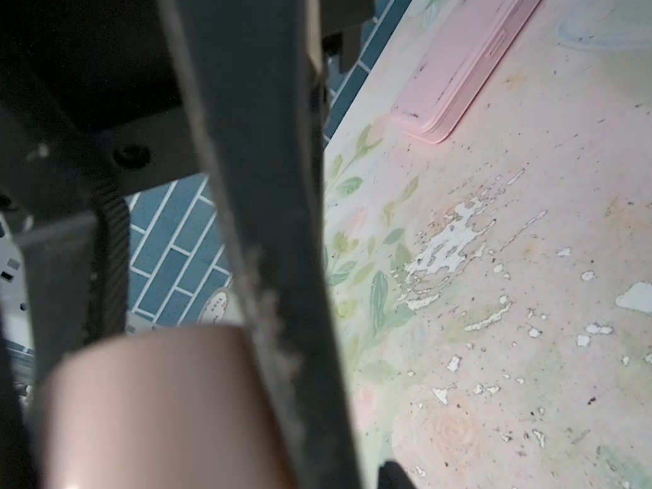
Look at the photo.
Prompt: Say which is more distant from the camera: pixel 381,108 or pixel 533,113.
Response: pixel 381,108

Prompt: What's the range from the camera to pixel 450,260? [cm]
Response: 40

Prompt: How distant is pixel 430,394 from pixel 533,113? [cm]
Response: 25

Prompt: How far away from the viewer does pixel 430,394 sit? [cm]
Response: 36

